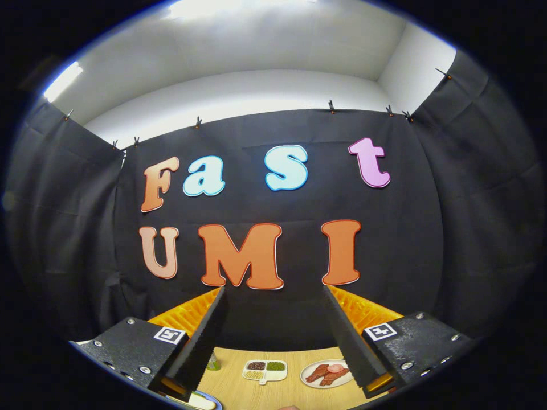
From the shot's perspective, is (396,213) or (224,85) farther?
(224,85)

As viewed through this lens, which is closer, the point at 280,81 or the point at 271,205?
the point at 271,205

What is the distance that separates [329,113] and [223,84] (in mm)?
1098

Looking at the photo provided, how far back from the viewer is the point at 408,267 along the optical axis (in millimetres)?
596

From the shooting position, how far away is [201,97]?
4.215 feet

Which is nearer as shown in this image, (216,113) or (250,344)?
(250,344)

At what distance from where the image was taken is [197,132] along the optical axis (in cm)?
96.1

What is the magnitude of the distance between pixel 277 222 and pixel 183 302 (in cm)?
63.8

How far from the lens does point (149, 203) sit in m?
0.865

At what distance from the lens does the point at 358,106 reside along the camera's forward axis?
3.654 ft

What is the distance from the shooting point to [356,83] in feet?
4.083

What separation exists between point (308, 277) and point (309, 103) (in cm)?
127.0

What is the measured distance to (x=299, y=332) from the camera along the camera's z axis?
1.917 feet

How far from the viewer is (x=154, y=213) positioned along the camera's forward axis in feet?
2.774

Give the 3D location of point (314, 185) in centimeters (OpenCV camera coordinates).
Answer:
(16.3, -8.8, 73.2)

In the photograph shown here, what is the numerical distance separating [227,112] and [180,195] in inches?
31.71

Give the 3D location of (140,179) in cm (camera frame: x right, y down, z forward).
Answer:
(-82.1, -19.3, 93.5)
